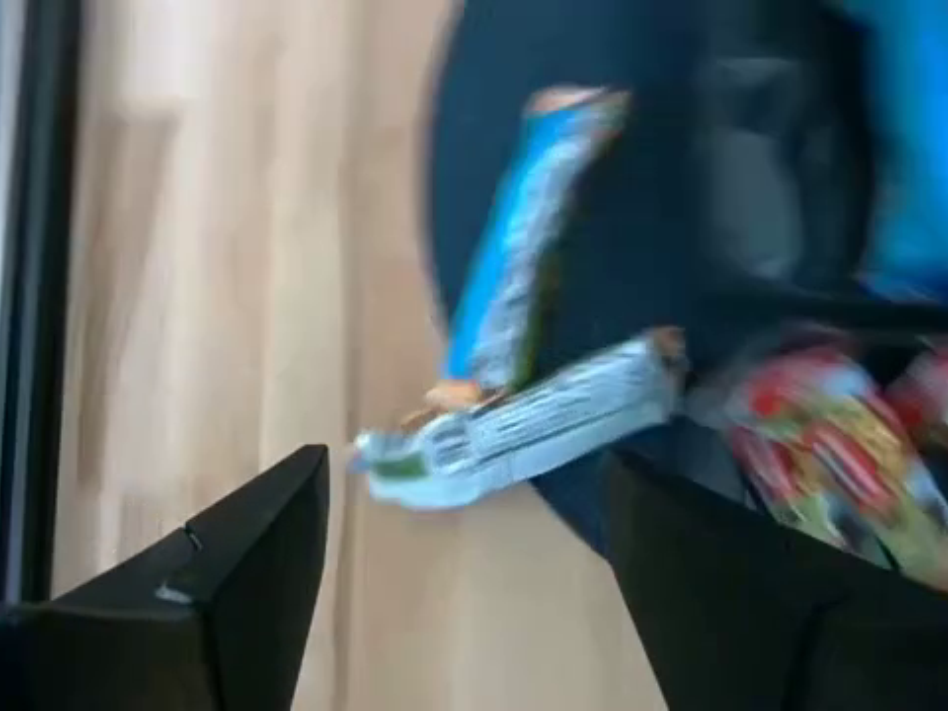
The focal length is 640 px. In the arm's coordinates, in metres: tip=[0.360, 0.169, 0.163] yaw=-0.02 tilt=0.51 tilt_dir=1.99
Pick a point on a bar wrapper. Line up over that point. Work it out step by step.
Bar wrapper: at (486, 437)
Where the gripper would land: (515, 451)
Error right in the picture ≈ -0.009 m
Error up in the picture ≈ 0.005 m
Picture right, in the arm's axes = (cos(yaw), sin(yaw)) = (cos(-0.02), sin(-0.02)) = (1.000, -0.020)
Picture up, in the arm's axes = (-sin(yaw), cos(yaw)) = (0.020, 1.000)
Move = error right × picture right + error up × picture up = -0.009 × (1.000, -0.020) + 0.005 × (0.020, 1.000) = (-0.009, 0.005) m
Target = tip + move = (0.360, 0.169) + (-0.009, 0.005) = (0.351, 0.174) m
Length of the move = √((-0.009)² + 0.005²) = 0.010 m
Lined up already (within 0.02 m)? 0.010 < 0.02, so yes
